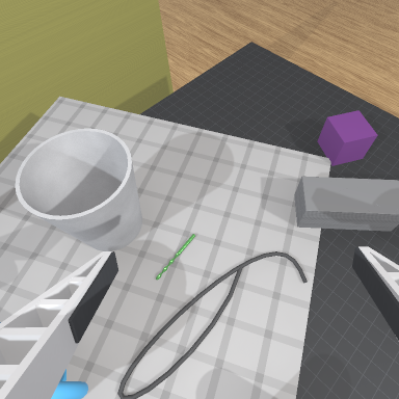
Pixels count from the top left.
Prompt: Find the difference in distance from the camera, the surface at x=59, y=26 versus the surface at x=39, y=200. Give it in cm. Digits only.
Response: 26.3

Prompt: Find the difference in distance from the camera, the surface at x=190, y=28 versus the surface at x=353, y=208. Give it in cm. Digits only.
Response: 135.1

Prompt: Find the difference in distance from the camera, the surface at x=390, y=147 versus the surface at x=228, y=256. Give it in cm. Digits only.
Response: 6.0

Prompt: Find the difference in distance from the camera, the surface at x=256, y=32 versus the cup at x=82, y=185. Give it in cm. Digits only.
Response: 127.3

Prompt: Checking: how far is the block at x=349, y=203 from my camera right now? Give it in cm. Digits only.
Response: 26.8

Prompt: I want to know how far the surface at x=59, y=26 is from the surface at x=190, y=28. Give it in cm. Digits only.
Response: 129.3

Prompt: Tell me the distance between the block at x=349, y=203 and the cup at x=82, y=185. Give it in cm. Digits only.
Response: 25.7

